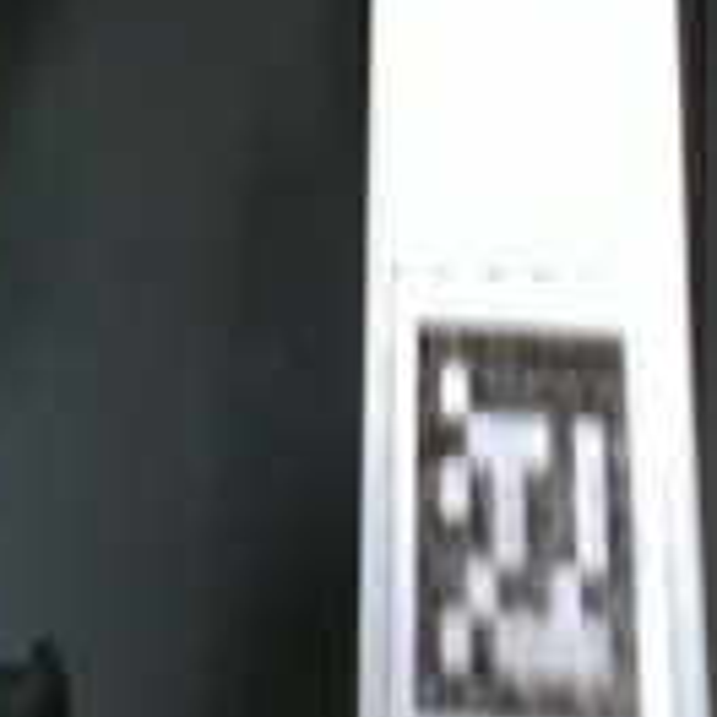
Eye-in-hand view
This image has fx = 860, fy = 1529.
- farther from viewpoint the spot at (366, 89) vs the spot at (415, 176): spot at (366, 89)
- the spot at (540, 334) distance from viewpoint (inches): 3
- camera range to the spot at (399, 84) (inches): 3
- the spot at (540, 687) range from camera (inches): 3
- camera range to the spot at (469, 659) (inches): 3
